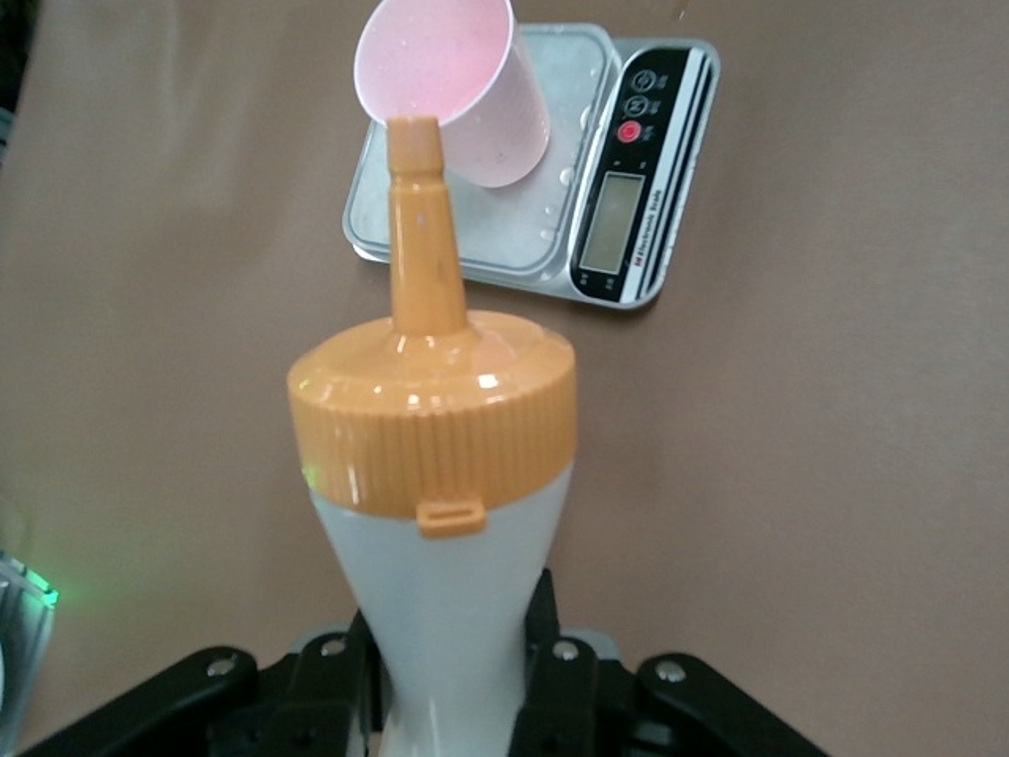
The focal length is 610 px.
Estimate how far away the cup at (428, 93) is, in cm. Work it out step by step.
Real span ≈ 8.5 cm
Opposite edges: (357, 93), (539, 93)
Span in the image = 539 - 357 = 182 px
Distance from the camera = focal length · real span / span in the image = 610 · 8.5 / 182 = 28.5 cm
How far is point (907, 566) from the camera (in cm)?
27.0
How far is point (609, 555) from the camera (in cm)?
32.2
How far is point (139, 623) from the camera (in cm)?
45.4
